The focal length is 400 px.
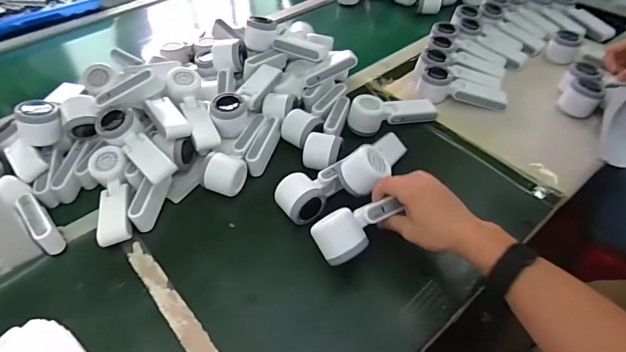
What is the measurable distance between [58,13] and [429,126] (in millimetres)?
985

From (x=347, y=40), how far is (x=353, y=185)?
780mm

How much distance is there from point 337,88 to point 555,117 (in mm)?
403

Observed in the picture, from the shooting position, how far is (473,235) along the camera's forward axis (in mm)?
444

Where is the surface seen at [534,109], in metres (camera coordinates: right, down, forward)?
(0.423, -0.128, 0.774)

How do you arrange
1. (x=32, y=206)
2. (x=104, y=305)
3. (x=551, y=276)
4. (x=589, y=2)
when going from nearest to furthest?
(x=551, y=276)
(x=104, y=305)
(x=32, y=206)
(x=589, y=2)

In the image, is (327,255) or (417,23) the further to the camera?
(417,23)

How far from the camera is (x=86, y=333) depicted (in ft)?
1.51

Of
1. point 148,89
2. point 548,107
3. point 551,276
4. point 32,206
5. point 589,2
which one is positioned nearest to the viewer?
point 551,276

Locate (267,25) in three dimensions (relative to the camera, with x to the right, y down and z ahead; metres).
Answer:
(-0.088, -0.288, 0.755)

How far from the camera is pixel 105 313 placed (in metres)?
0.48

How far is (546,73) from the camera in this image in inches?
31.54

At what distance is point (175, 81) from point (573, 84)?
695 millimetres

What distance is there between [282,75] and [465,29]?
43.2 centimetres

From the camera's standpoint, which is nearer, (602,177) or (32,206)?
(32,206)

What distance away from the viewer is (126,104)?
0.61 metres

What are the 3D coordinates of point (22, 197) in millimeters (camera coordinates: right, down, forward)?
(-407, 30, 544)

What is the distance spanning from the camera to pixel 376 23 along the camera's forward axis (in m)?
1.14

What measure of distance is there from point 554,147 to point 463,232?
0.40 metres

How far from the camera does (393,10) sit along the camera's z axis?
109.5cm

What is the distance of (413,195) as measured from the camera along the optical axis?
48.7 centimetres

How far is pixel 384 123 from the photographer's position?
70.5cm

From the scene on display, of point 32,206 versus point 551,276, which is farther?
point 32,206
